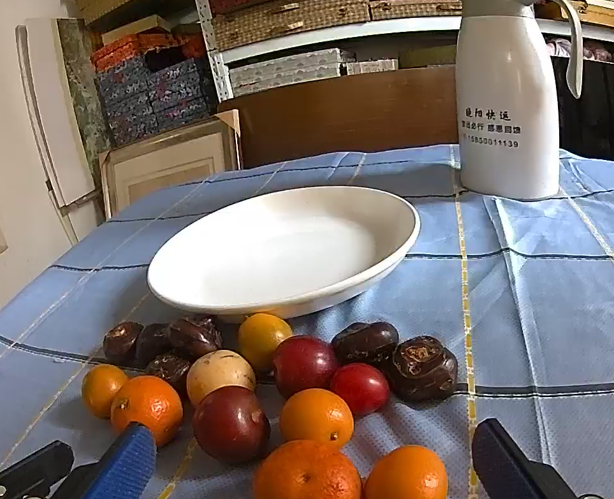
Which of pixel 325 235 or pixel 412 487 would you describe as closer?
pixel 412 487

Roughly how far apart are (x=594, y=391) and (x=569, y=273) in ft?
0.447

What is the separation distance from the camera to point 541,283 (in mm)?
275

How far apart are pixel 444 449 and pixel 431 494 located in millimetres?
48

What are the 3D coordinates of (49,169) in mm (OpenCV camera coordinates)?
(-1002, -356, 1285)

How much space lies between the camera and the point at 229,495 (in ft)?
0.544

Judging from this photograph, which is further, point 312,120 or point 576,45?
point 312,120

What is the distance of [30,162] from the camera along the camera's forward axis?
3.953 ft

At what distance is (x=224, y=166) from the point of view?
1.341 metres

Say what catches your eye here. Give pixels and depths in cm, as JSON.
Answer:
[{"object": "plate", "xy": [185, 261], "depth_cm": 39.4}, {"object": "smaller orange", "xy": [405, 489], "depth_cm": 12.8}, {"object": "jug", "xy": [507, 89], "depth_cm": 39.2}, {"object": "big mandarin", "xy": [308, 492], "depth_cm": 12.8}]

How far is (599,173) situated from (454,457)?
519 mm

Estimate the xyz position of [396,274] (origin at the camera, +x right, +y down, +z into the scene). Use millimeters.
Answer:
(76, 20, 330)

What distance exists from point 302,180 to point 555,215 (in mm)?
397

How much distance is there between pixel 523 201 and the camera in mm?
431

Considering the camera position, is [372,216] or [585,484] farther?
[372,216]

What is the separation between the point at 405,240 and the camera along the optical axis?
12.63 inches

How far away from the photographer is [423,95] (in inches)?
44.91

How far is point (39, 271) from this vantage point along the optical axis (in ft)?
4.086
